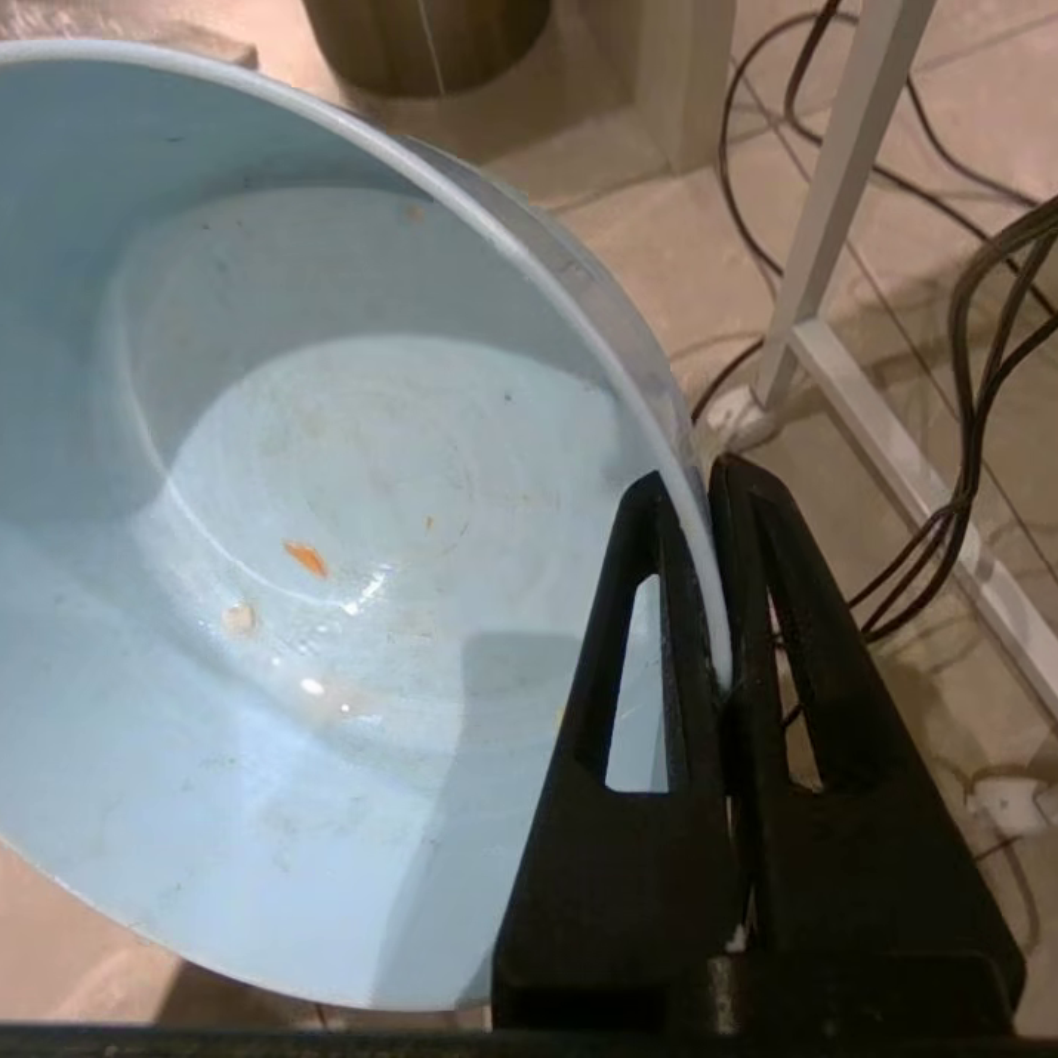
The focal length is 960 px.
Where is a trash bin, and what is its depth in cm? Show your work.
Location: (409, 42)
Edge pixels: (318, 45), (531, 45)
Apparent span = 531 − 318 = 213 px
Physical span ≈ 18.6 cm
Depth = focal length × physical span / apparent span = 960 × 18.6 / 213 = 83.8 cm
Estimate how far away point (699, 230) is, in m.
0.815
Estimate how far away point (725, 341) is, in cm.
78.2
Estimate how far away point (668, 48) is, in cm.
72.8
